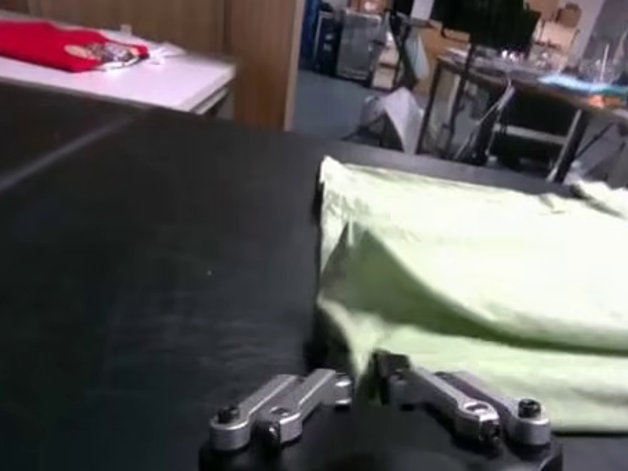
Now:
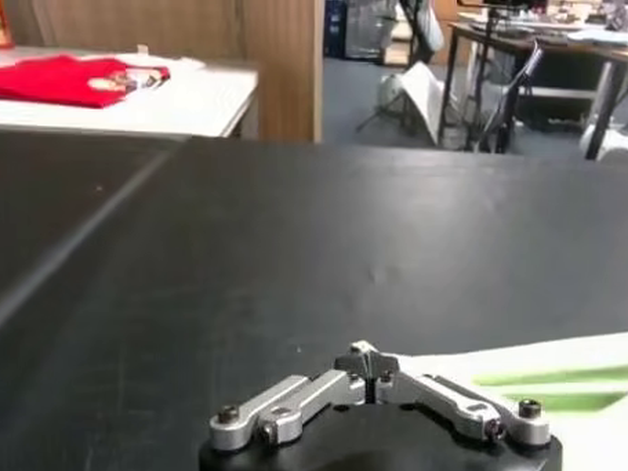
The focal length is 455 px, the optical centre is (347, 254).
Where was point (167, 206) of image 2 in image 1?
[120, 157]
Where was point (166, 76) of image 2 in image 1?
[144, 55]
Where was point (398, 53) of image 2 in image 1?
[384, 77]
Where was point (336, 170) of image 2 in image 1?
[286, 151]
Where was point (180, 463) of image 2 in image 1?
[83, 339]
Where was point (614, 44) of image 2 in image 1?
[578, 92]
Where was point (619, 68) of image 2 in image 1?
[583, 117]
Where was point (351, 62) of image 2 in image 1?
[339, 80]
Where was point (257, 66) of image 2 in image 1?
[237, 61]
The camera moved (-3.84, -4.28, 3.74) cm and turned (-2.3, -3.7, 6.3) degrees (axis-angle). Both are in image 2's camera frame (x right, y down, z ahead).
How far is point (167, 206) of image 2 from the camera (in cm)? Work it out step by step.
Same point in image 1: (120, 157)
Lens distortion: small
With the camera's turn undone = (120, 157) rotated by (2.3, 3.7, -6.3) degrees = (144, 164)
Shift in y = 164 - 206 = -42 px
Pixels from centre = 164 - 254 = -90 px
Depth = (focal length * move down - pixels from centre * move ahead) / shift = (455 * (-4.28) - (-90) * 3.74) / (-42) = (-1947.4 - (-336.6)) / (-42) = -1610.8 / (-42) = 38.4 cm
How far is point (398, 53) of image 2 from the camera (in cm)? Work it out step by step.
Same point in image 1: (384, 77)
Lens distortion: small
With the camera's turn undone = (384, 77) rotated by (2.3, 3.7, -6.3) degrees = (393, 50)
Shift in x = 393 - 398 = -5 px, too small to triangulate
Depth ≈ 530.9 cm
